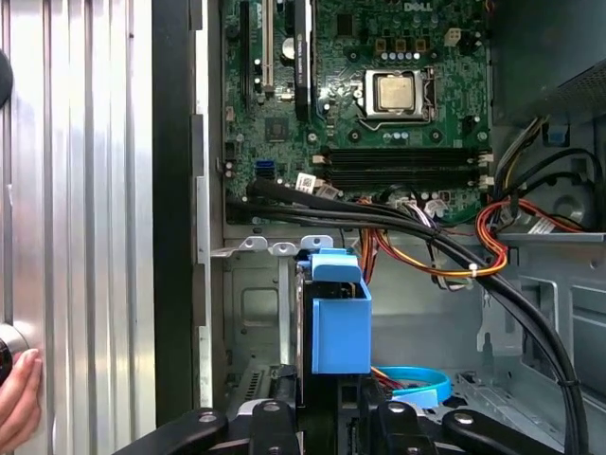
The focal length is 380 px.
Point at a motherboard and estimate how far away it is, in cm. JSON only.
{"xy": [356, 99], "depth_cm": 34.1}
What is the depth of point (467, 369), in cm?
35.6
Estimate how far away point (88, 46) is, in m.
0.36
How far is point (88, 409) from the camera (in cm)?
35.4
